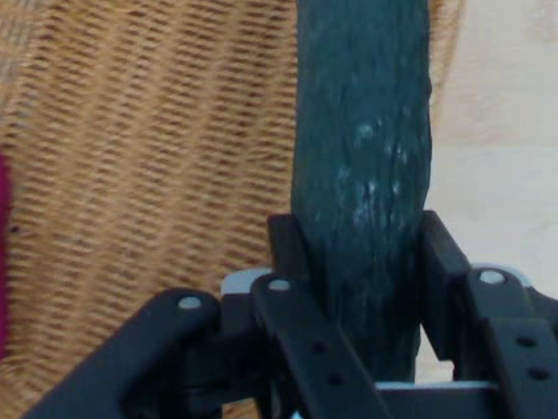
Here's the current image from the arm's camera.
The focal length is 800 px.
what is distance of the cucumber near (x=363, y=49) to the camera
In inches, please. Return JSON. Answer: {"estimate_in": 6.8}
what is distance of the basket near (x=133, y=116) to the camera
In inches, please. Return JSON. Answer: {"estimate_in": 15.4}
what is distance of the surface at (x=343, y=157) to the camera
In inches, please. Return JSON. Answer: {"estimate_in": 6.9}
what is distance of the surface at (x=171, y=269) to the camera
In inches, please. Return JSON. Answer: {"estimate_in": 14.5}
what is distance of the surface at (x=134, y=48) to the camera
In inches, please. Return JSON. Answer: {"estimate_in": 15.6}
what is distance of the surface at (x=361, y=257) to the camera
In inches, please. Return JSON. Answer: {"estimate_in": 6.9}
